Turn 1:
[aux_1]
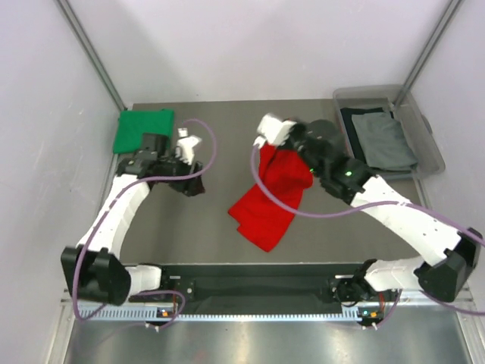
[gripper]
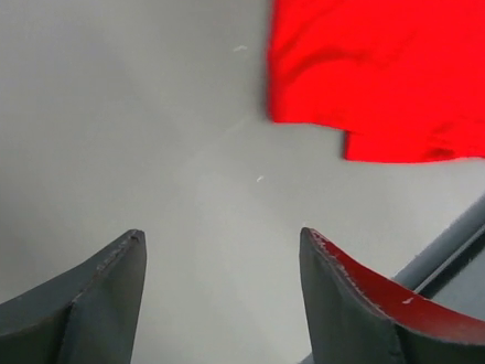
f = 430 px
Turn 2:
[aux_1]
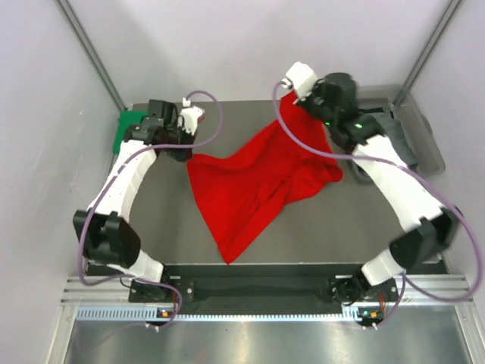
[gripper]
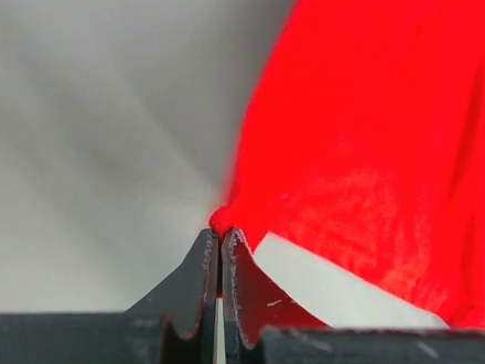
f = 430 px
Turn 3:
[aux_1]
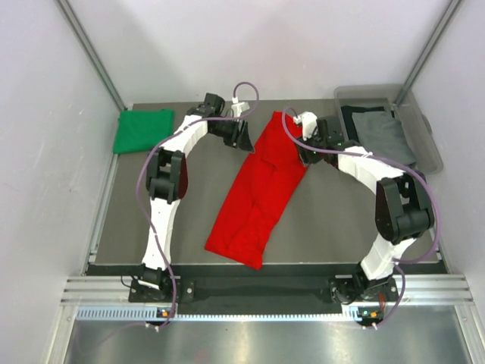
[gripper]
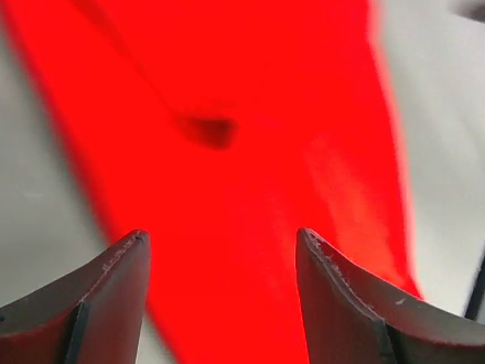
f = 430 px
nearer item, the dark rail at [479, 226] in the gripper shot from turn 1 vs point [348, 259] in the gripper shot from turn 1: point [348, 259] in the gripper shot from turn 1
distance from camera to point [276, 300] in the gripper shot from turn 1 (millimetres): 337
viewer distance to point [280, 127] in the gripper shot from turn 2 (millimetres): 292
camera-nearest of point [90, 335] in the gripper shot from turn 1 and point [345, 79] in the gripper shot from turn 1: point [90, 335] in the gripper shot from turn 1
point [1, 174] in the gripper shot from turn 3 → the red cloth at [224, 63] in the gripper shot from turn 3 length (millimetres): 113
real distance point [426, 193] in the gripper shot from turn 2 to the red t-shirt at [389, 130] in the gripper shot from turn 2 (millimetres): 57
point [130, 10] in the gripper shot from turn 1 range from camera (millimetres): 271
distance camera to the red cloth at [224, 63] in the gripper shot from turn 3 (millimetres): 211
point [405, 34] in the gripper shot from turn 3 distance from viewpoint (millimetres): 334
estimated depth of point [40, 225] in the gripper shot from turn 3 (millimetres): 159
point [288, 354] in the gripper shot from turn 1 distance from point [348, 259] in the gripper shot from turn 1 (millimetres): 261
